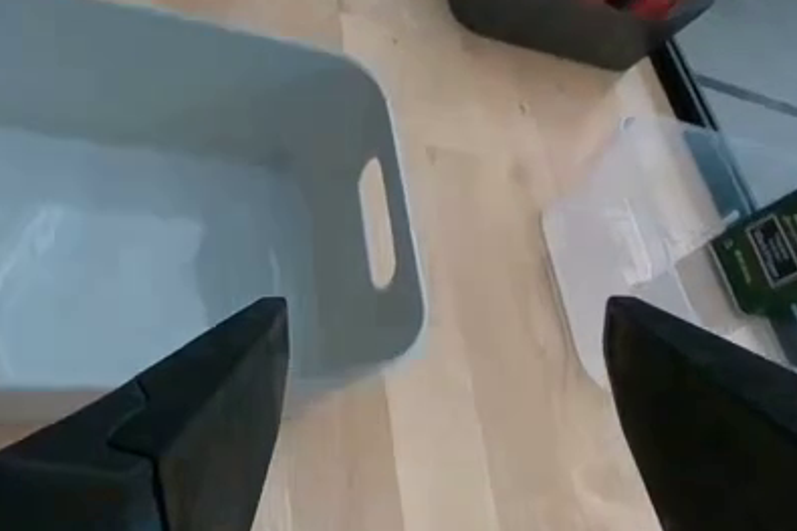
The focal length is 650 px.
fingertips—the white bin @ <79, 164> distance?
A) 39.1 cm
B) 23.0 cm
B) 23.0 cm
